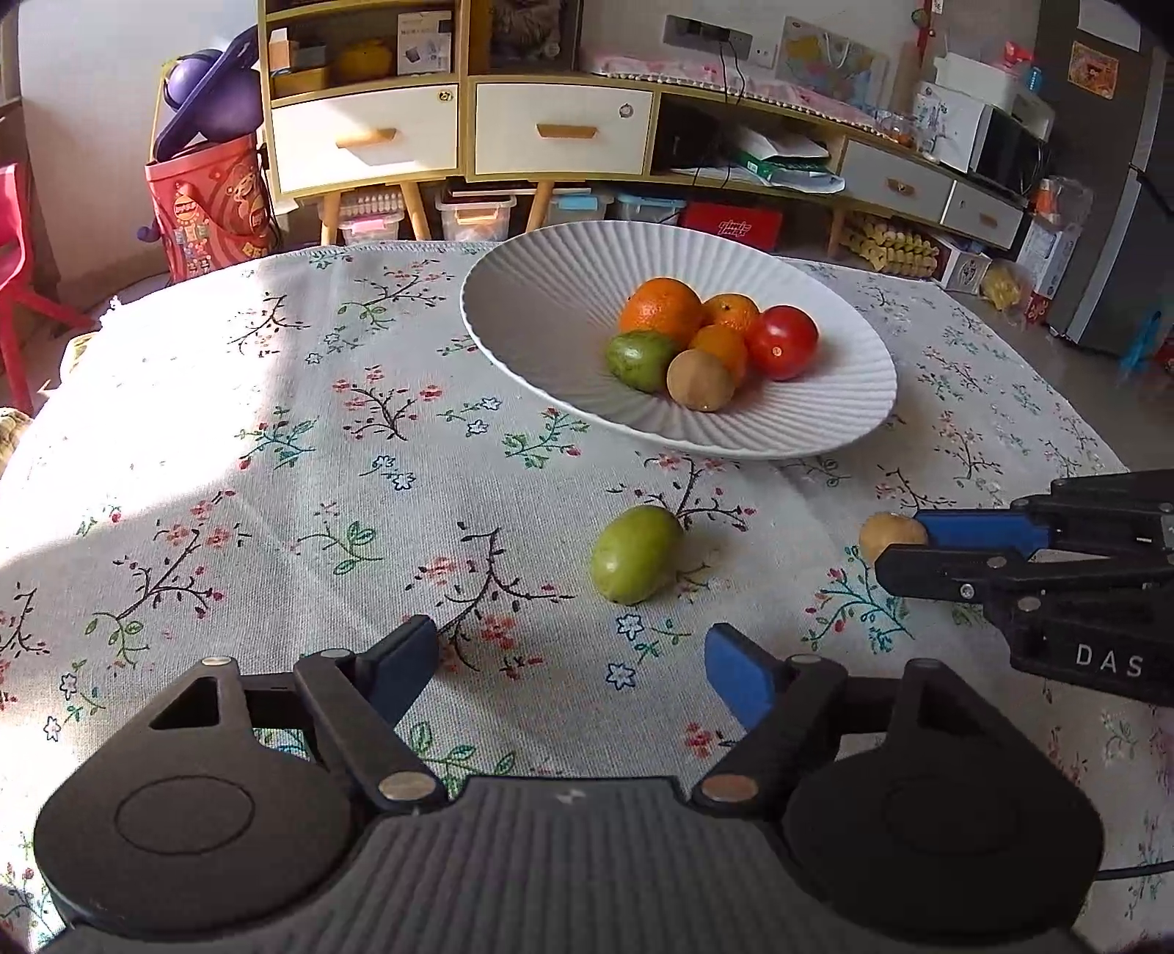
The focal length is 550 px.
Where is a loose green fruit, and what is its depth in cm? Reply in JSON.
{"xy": [635, 554], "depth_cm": 16.5}
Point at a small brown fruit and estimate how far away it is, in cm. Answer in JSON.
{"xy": [880, 531], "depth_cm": 16.9}
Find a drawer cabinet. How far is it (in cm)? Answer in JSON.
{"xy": [447, 133], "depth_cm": 85.7}
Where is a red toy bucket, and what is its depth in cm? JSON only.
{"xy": [210, 206], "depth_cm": 78.8}
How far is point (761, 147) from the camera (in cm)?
106.0
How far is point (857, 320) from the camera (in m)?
0.26
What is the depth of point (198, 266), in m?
0.86
